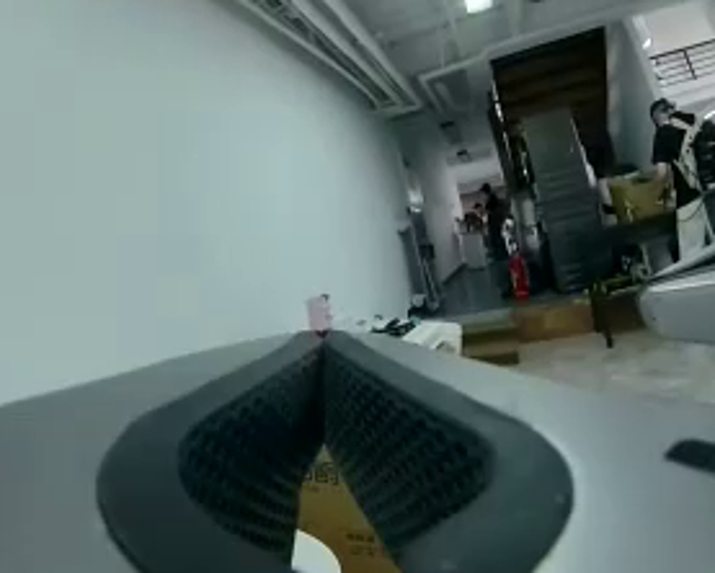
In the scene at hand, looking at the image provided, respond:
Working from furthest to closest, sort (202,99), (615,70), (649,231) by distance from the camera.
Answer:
(615,70) → (649,231) → (202,99)

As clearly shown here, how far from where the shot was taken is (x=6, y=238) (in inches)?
32.03

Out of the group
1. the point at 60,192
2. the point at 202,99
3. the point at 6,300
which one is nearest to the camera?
the point at 6,300

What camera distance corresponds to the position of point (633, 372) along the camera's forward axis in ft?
7.640

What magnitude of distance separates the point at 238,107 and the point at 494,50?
279.1 cm

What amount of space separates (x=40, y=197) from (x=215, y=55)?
1197 millimetres

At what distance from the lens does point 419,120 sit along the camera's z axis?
452.6 centimetres

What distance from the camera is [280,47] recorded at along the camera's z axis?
2.249 m

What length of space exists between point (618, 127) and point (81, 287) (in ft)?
17.583

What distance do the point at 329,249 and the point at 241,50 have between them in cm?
140.7

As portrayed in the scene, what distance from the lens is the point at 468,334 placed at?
3.382 meters

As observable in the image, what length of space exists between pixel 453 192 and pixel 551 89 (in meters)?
1.667

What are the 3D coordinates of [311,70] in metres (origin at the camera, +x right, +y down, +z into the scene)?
(-0.348, -1.647, 2.671)

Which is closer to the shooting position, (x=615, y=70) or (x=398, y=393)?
(x=398, y=393)

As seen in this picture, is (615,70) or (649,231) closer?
(649,231)

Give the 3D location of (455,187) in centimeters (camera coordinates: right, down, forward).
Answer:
(121.7, -116.1, 463.1)

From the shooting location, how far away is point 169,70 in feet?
4.404

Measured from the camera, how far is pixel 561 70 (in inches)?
142.36

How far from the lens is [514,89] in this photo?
12.706ft

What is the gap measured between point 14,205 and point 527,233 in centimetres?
456.8

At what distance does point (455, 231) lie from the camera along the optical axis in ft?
15.604

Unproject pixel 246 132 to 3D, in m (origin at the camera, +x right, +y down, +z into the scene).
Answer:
(-0.578, -0.774, 1.849)

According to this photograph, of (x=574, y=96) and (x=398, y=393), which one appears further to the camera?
(x=574, y=96)
